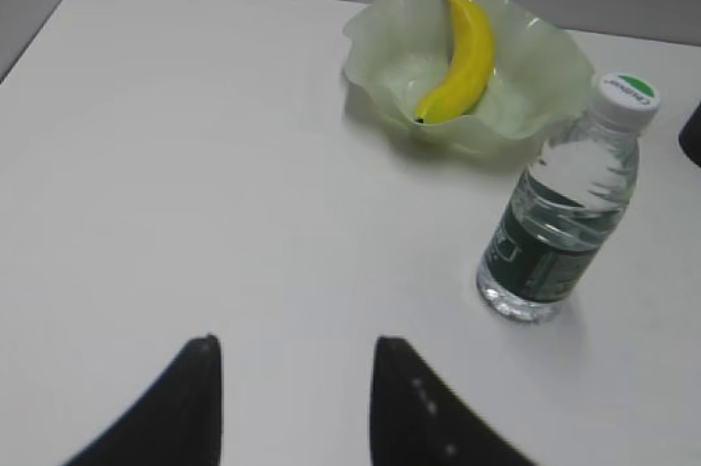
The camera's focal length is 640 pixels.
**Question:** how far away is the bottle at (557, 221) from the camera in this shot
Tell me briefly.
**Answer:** The range from the camera to the bottle at (557, 221) is 0.366m.

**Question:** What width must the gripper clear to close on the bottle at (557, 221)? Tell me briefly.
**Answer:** From the image, the width of the bottle at (557, 221) is estimated at 0.058m.

